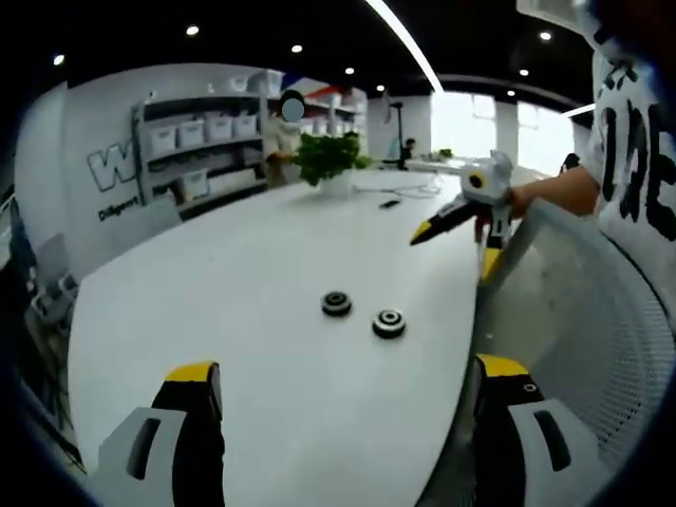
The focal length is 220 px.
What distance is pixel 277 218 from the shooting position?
77.8 cm

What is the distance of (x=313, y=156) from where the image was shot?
2.863 feet

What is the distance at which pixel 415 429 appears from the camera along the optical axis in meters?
0.161

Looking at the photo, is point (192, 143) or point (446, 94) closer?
point (192, 143)

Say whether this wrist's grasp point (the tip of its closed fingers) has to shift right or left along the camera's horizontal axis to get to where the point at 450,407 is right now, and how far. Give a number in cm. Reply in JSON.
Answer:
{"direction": "right", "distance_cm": 10.7}

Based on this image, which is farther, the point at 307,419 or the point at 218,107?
the point at 218,107

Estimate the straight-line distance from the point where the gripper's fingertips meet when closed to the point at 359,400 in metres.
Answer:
0.121

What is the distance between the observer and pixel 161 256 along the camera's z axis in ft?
1.843

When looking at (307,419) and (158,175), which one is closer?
(307,419)

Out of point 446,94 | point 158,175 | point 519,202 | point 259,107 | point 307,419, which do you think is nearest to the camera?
point 307,419

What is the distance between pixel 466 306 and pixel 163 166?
2847 mm

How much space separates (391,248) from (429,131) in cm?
486.9

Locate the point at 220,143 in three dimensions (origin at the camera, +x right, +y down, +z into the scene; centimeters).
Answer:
(-127.1, -120.1, 183.3)

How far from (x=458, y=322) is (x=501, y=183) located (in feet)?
0.697

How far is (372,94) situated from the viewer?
4.095m

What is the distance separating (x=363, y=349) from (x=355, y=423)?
0.325 ft

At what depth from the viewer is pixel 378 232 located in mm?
587

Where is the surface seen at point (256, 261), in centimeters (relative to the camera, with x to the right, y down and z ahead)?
(-20.0, 0.4, 48.7)

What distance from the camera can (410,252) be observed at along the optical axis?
476 mm

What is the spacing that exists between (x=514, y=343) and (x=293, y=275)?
399 millimetres

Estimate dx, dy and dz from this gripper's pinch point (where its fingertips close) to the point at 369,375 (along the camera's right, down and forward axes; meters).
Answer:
(0.025, 0.071, 0.110)

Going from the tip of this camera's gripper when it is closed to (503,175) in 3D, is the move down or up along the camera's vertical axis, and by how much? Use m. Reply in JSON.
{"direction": "up", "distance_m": 0.181}

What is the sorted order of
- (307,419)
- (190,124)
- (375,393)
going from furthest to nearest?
(190,124)
(375,393)
(307,419)

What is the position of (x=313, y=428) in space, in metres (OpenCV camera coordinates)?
(-0.029, 0.163, 0.171)

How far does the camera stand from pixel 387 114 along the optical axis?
202.7 cm

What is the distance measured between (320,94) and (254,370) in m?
4.113

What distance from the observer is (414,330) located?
0.281 m
